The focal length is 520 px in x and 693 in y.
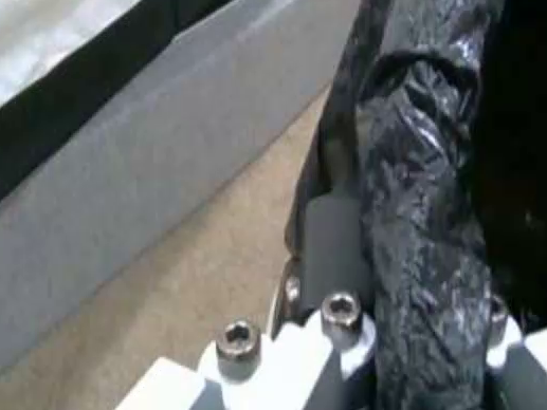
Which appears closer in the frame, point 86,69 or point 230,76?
point 86,69

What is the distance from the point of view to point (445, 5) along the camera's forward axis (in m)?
0.105

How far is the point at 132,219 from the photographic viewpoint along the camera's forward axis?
630 millimetres

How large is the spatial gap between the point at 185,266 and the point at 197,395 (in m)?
0.595

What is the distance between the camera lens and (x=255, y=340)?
0.306 feet

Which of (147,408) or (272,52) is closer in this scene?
(147,408)

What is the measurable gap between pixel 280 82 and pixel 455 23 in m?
0.632

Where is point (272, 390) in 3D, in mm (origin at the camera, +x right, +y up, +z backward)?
(0, -22, -82)

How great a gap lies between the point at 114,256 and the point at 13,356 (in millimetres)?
129

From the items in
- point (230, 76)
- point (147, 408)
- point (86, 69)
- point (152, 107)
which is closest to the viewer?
point (147, 408)

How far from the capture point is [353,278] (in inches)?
4.10

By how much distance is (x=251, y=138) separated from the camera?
0.733 m

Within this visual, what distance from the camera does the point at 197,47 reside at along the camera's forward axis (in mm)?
602

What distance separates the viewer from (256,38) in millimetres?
651

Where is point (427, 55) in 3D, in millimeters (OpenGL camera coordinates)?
(32, 23, -103)

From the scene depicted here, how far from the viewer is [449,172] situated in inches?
3.85

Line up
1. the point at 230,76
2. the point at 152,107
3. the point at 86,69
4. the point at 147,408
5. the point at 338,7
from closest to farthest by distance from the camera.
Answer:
the point at 147,408, the point at 86,69, the point at 152,107, the point at 230,76, the point at 338,7

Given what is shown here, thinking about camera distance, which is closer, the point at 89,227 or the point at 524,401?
the point at 524,401

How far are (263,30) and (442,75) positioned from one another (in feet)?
1.884

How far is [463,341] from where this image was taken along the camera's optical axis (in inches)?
3.51

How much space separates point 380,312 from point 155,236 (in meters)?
0.603

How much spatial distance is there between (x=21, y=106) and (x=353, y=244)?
1.337 ft

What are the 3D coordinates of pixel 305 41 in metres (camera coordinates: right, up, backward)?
(0.048, 0.177, -0.736)
